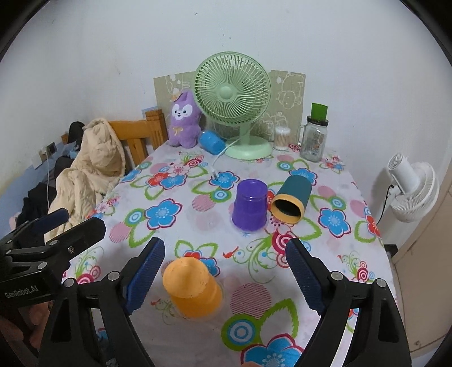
(1) If the two objects were actually the same size, which would look smaller in the image, the purple plush or the purple cup near (x=250, y=204)?
Solution: the purple plush
(2) Would `dist(the green fan) < dist(the blue cup near (x=209, y=140))` evaluate to true, with dist measured from the camera?
Solution: yes
(3) If a function returns true when its first argument is nearer the camera, does `check(the green fan, the blue cup near (x=209, y=140))` return true?
Solution: yes
